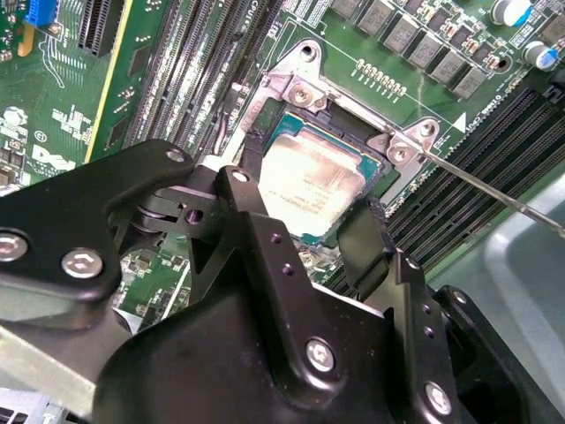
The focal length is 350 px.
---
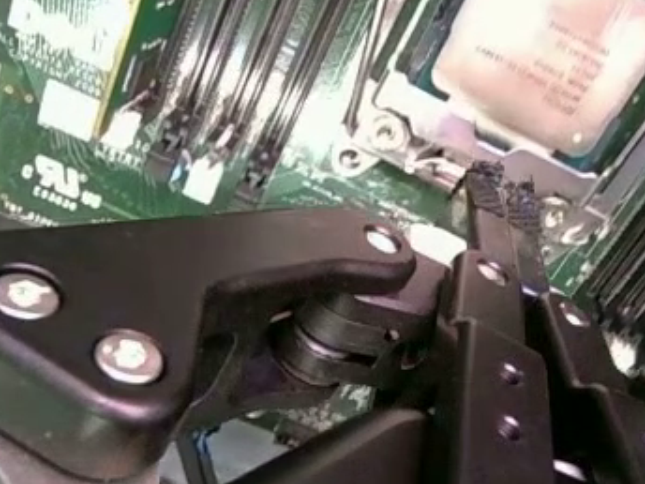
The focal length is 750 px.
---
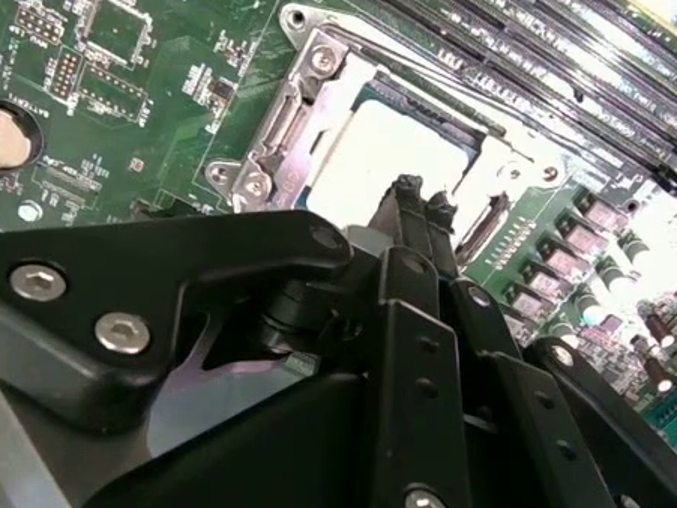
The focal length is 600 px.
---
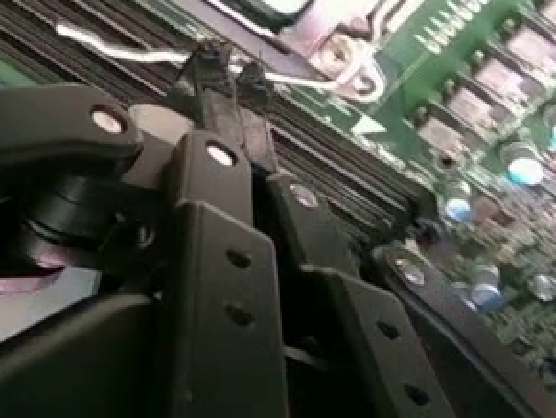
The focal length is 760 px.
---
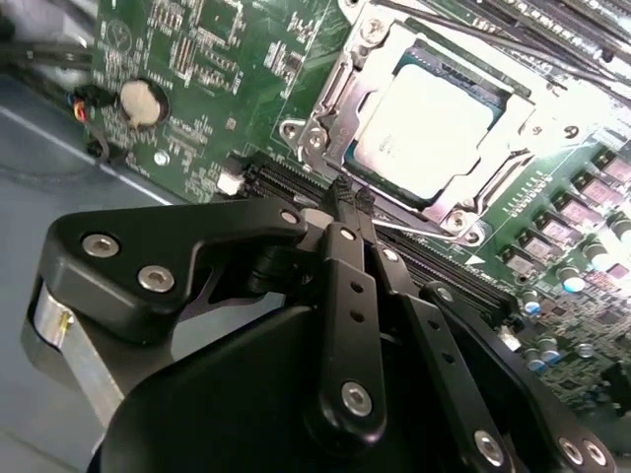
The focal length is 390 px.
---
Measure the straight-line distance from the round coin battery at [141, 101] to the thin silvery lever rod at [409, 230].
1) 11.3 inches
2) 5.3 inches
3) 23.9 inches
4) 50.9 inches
2
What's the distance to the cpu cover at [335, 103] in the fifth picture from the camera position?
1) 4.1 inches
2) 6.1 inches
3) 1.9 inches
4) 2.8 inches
2
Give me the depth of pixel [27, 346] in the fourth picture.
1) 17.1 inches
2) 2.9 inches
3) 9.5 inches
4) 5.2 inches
2
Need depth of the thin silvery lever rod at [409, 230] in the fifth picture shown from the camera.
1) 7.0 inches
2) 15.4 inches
1
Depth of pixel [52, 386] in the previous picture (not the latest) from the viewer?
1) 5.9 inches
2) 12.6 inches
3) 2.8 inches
3
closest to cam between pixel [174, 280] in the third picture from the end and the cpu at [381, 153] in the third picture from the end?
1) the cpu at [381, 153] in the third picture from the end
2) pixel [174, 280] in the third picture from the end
2
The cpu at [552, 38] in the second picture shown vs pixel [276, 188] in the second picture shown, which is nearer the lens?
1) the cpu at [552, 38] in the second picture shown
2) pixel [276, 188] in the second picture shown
1
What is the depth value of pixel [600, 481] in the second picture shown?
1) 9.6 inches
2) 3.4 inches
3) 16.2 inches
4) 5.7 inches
2
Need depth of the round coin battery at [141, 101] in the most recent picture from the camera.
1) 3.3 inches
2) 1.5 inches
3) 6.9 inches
3
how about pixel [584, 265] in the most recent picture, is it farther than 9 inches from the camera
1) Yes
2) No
2
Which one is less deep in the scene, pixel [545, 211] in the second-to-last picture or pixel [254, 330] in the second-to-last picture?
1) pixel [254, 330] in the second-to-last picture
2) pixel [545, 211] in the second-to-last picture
1
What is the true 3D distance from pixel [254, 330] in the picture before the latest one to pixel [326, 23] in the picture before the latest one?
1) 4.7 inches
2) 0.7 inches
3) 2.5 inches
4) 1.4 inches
1
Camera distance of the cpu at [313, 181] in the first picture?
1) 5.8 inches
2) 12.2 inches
1
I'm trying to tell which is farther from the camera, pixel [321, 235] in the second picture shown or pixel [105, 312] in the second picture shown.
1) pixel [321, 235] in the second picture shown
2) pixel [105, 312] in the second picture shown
1
